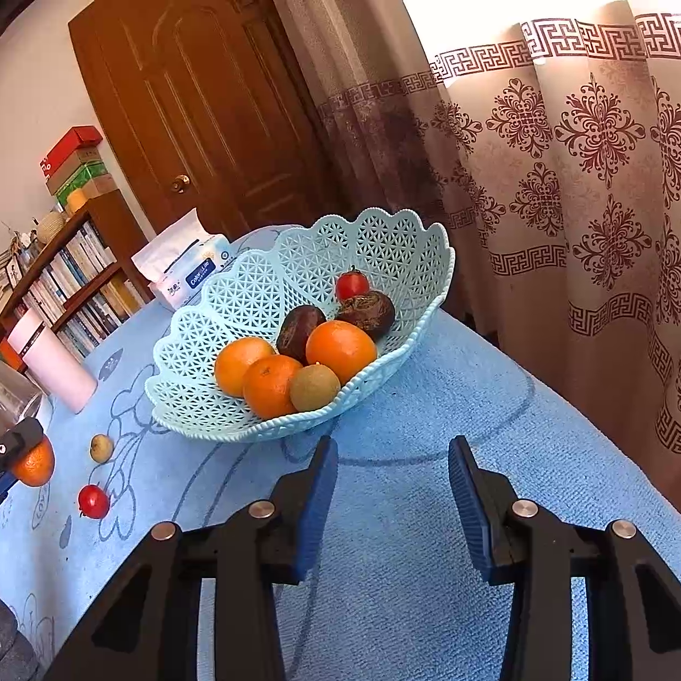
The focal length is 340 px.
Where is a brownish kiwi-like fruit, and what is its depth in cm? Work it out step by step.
Location: (370, 311)
Edge pixels: (347, 299), (392, 324)
Size in pixels = √((392 − 347)² + (324 − 299)²) = 51 px
Physical size ≈ 3.3 cm
Depth = focal length × physical size ÷ size in pixels = 340 × 3.3 ÷ 51 = 22.0 cm
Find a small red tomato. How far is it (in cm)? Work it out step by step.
Location: (352, 284)
Edge pixels: (337, 298), (364, 275)
Size in pixels = √((364 − 337)² + (298 − 275)²) = 35 px
Physical size ≈ 2.6 cm
Depth = focal length × physical size ÷ size in pixels = 340 × 2.6 ÷ 35 = 25.3 cm
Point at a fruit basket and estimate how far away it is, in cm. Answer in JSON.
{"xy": [407, 259], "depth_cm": 23.4}
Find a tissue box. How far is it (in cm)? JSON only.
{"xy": [199, 262], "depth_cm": 40.7}
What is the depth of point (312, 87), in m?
0.751
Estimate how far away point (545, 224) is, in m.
0.555
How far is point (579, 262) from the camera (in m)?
0.391
